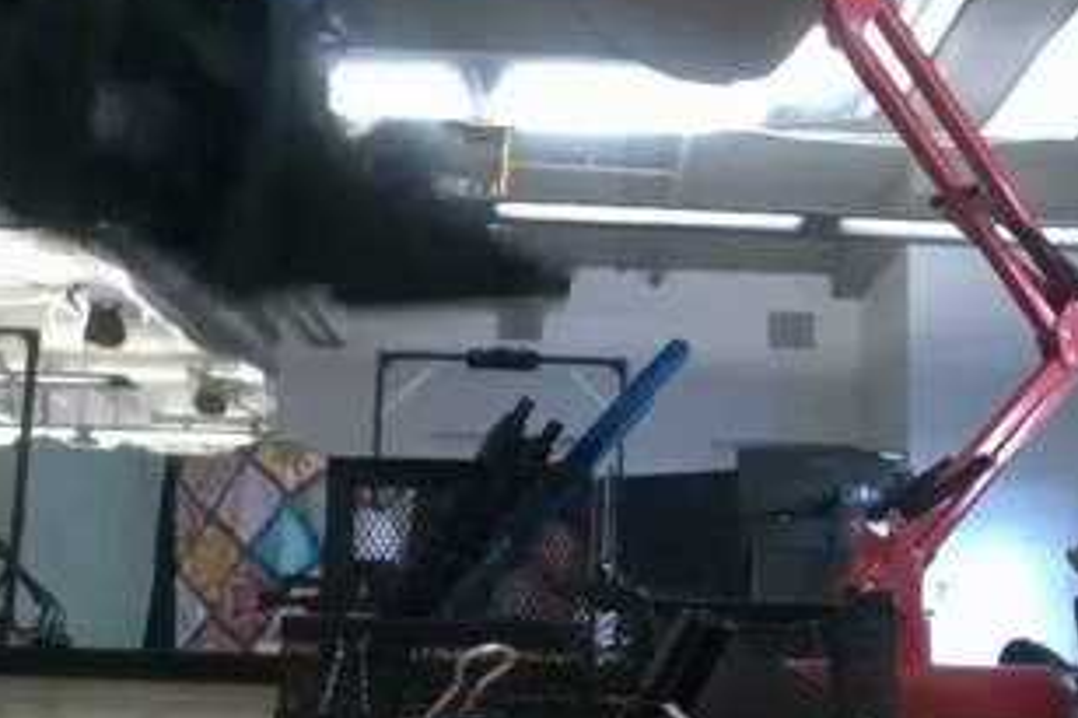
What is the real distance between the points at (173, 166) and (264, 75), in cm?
3.0
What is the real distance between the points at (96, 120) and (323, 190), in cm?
6.3
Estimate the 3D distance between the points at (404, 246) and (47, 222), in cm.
8.2
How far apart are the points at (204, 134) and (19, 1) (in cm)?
4.8
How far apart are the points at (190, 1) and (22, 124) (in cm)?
4.4
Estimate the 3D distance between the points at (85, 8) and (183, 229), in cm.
8.6
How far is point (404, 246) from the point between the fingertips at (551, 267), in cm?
4.0
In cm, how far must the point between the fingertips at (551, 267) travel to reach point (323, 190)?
6.0
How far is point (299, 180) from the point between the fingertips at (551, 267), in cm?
6.6
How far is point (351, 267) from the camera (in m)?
0.278
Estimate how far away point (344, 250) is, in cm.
27.7
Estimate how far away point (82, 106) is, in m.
0.221
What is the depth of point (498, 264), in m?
0.280
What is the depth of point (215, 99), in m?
0.262
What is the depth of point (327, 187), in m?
0.279
